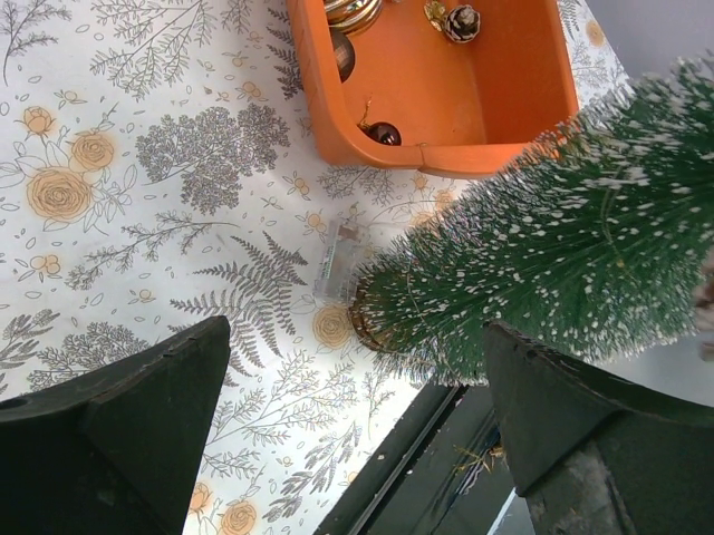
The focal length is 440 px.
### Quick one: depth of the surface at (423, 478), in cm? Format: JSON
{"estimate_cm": 42.5}

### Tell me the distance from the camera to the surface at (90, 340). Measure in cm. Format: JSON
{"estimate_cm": 31.2}

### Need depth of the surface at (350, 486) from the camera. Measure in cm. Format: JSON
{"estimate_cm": 39.2}

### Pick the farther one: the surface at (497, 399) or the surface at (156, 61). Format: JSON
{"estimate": "surface at (156, 61)"}

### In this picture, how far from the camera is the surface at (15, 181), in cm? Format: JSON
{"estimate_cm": 30.2}

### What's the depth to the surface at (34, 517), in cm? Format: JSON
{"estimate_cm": 6.4}

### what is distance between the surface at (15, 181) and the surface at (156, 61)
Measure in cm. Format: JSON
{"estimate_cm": 14.3}

